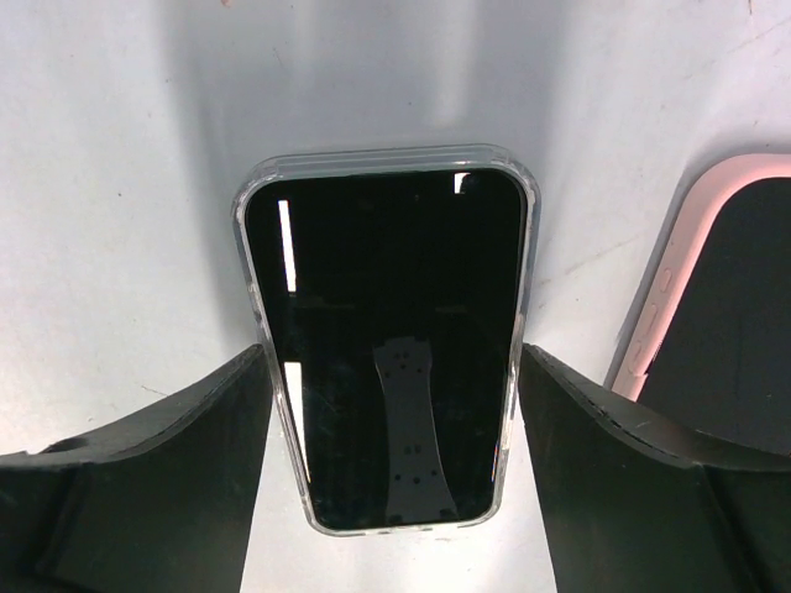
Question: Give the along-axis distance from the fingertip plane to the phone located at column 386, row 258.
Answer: 1.0 cm

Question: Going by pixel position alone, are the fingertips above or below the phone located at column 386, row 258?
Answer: below

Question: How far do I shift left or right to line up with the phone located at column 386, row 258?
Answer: left by 0.3 cm

